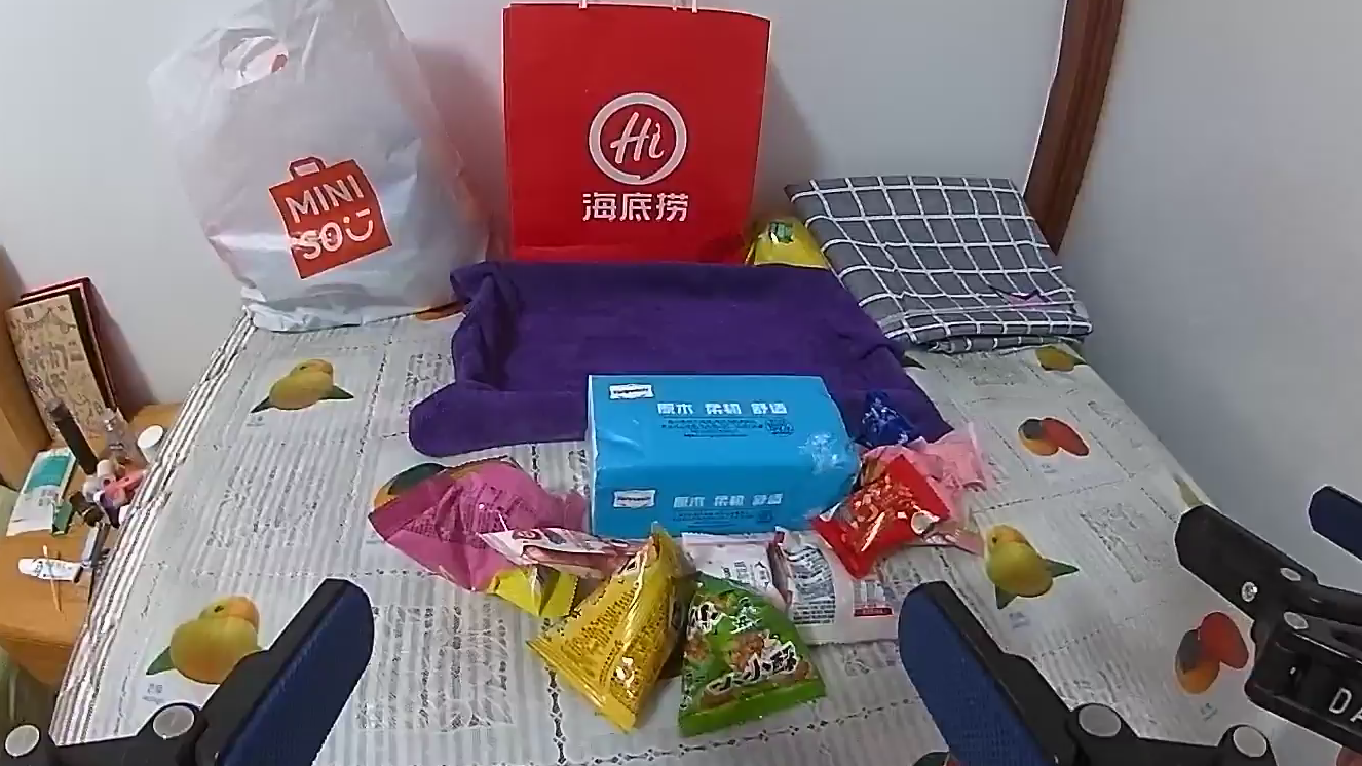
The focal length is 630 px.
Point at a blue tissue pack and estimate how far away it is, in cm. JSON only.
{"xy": [684, 451], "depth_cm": 34.6}
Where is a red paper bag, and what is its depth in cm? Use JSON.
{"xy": [633, 107], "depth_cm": 49.5}
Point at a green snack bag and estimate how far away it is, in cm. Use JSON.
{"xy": [747, 668], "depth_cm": 26.5}
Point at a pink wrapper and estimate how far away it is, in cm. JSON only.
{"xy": [439, 525], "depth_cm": 30.1}
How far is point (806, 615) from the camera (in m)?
0.31
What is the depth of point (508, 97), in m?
0.47
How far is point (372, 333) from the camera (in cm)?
52.9
